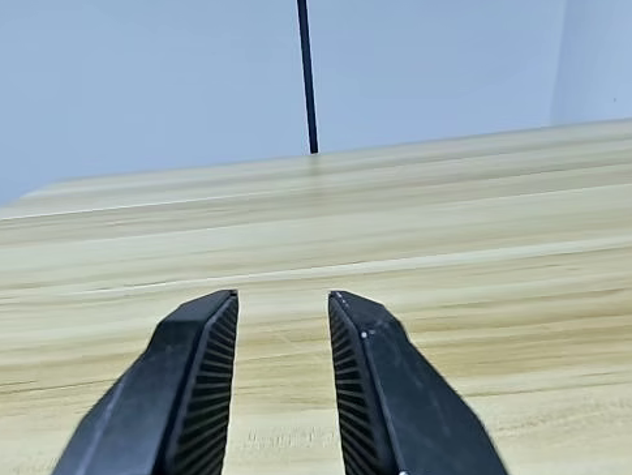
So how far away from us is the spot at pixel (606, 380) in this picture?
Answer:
16.2 centimeters
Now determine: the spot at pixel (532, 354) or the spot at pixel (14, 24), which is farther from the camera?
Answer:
The spot at pixel (14, 24)
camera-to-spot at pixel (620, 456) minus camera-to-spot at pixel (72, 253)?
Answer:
-22.2 centimeters
